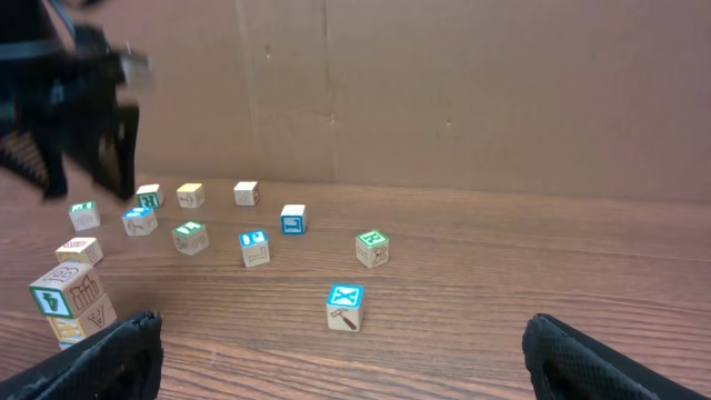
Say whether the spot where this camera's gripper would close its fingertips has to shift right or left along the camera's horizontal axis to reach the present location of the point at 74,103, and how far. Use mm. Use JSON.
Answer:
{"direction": "left", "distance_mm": 173}

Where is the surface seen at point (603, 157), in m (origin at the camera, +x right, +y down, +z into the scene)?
(0.384, -0.063, 0.546)

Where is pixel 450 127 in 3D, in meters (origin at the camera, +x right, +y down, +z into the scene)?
(0.156, -0.113, 0.571)

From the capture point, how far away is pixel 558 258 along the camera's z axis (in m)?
0.430

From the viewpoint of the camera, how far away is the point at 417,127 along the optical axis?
1.907 ft

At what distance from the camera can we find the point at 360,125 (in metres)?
0.599

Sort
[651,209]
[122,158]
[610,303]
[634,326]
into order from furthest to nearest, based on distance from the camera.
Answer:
1. [651,209]
2. [610,303]
3. [634,326]
4. [122,158]

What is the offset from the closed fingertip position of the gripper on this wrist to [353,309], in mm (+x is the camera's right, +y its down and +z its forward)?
(2, 64, 225)

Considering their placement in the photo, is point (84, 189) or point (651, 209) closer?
point (651, 209)

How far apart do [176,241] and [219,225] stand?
0.248 ft

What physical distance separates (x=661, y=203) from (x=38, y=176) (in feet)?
2.520

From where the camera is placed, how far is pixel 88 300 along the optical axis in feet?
0.943

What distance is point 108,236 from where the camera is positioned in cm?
50.6

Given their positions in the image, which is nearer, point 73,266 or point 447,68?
point 73,266

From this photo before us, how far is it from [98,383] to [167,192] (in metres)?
0.639

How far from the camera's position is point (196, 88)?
0.632 metres

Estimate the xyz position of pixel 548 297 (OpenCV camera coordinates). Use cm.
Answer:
(20.1, 10.2, 36.8)

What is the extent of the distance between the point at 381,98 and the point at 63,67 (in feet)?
1.377

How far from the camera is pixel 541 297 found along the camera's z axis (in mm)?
368

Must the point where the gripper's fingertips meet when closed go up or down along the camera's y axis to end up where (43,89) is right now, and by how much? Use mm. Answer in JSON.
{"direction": "up", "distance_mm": 103}

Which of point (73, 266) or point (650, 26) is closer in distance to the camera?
point (73, 266)

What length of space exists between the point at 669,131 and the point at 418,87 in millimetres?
365

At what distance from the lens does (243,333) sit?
33.6cm

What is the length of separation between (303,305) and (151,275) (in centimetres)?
19.5

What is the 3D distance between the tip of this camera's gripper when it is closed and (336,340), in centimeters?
25.0

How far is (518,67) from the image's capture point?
51.5cm

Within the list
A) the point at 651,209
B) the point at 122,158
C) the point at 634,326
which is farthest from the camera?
the point at 651,209
